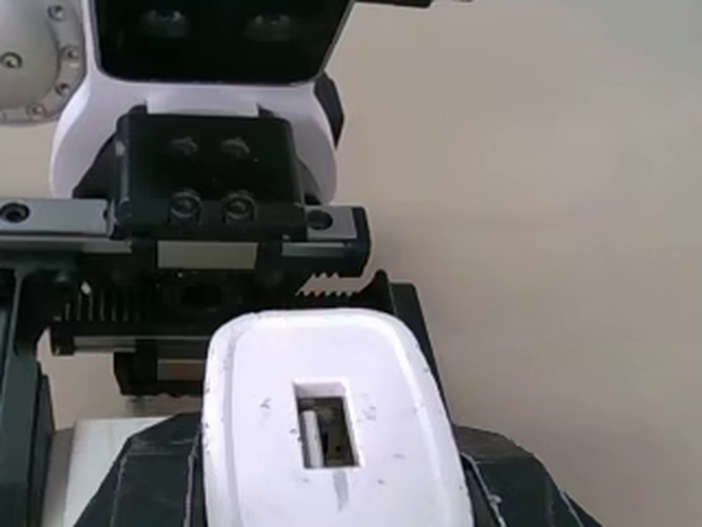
Q: what is distance of the white charger seen at (329, 493) to the camera
Tell me briefly.
A: The camera is 2.8 inches from the white charger seen at (329, 493).
Q: what is distance of point (156, 335) to the camera
Tell me briefly.
A: The camera is 6.9 inches from point (156, 335).
Q: what is distance of point (134, 499) to the camera
Tell me briefly.
A: The camera is 2.8 inches from point (134, 499).
Q: what is distance of point (173, 447) to the camera
Tell me briefly.
A: The camera is 3.2 inches from point (173, 447).
